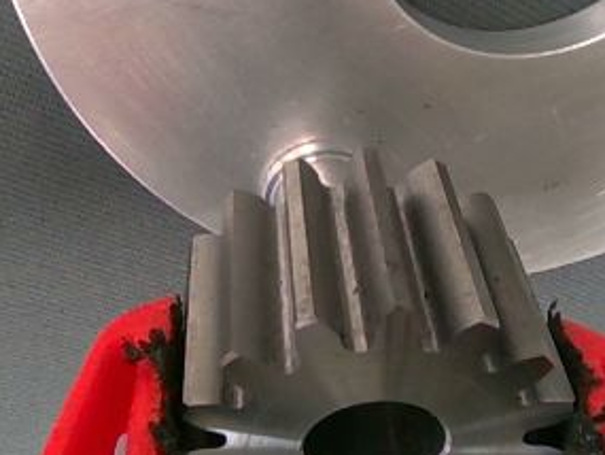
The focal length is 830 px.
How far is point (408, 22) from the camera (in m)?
0.111
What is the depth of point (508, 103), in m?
0.121
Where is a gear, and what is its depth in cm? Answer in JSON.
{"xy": [374, 377], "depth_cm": 7.9}
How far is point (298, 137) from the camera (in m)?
0.119
